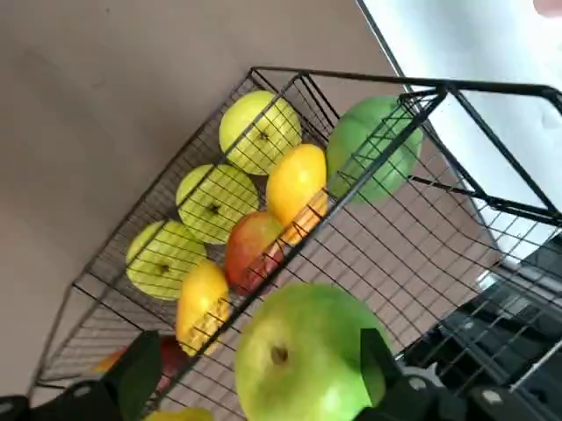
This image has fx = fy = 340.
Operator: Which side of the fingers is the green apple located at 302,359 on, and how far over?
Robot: 1.8 cm right
